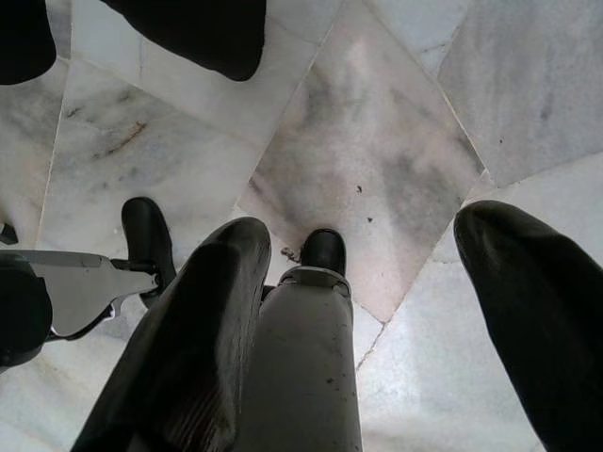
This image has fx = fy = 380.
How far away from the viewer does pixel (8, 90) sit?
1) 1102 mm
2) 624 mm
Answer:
2
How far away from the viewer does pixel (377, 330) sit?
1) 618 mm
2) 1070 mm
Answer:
1
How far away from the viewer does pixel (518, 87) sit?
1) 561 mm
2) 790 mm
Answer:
1
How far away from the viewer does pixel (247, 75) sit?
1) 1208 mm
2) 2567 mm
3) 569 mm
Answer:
3
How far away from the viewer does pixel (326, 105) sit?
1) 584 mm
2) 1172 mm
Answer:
1
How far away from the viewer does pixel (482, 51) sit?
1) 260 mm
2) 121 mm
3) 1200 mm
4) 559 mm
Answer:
4
